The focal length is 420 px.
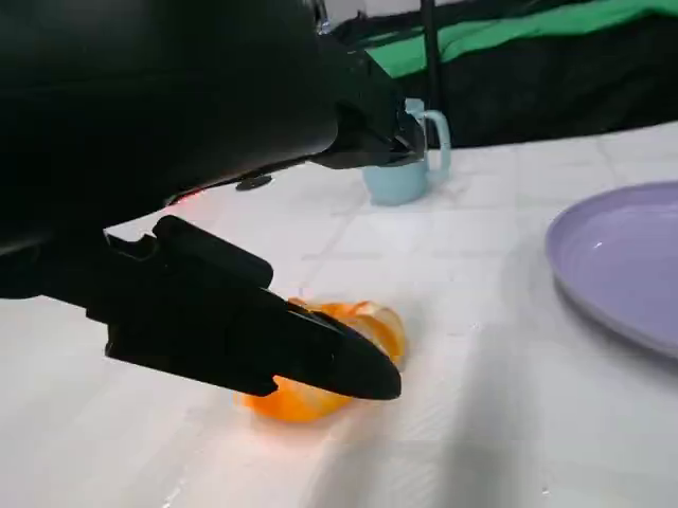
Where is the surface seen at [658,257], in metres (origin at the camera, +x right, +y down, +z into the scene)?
(0.218, 0.002, 0.287)

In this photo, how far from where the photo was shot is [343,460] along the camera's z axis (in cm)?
21.9

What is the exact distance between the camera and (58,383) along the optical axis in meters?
0.334

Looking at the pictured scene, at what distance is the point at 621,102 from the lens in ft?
2.147

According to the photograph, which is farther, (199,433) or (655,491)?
(199,433)

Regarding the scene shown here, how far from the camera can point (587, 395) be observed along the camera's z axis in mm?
217

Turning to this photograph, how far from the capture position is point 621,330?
22.4 cm

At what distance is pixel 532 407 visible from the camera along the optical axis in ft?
0.719

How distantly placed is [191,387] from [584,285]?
279mm

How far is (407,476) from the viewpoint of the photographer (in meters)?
0.203

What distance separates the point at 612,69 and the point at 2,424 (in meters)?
0.862

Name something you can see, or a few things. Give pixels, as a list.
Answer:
- bread (366, 329)

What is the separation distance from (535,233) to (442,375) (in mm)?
177

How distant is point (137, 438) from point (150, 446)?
0.015 metres

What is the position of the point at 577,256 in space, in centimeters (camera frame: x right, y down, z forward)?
(16.9, 0.1, 30.0)

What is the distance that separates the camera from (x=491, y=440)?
209 millimetres

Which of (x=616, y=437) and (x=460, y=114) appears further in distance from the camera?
(x=460, y=114)

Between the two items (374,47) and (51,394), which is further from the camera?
(374,47)
